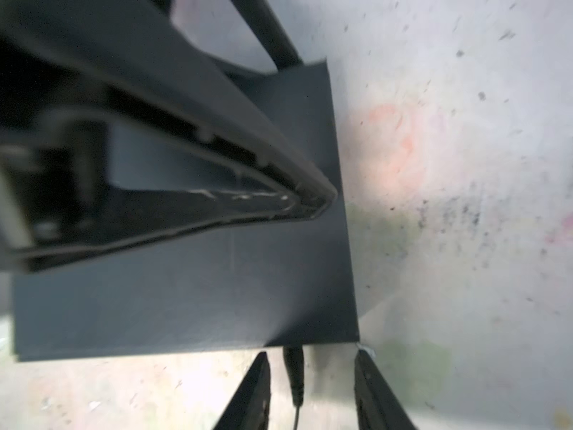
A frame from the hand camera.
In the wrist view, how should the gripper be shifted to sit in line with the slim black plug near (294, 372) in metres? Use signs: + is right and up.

-0.005, -0.019

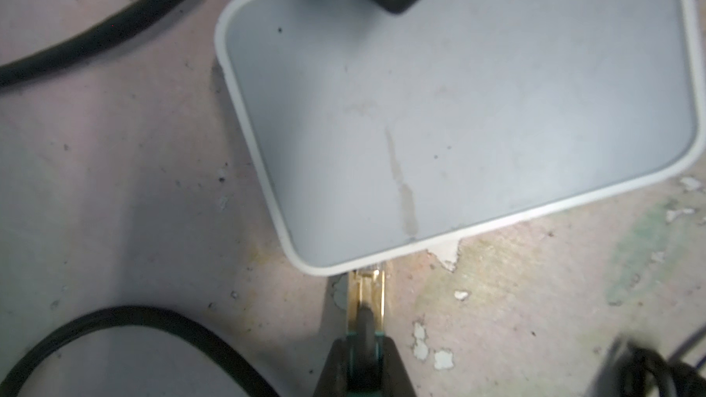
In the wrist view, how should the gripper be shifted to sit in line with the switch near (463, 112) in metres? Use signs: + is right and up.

0.029, 0.075

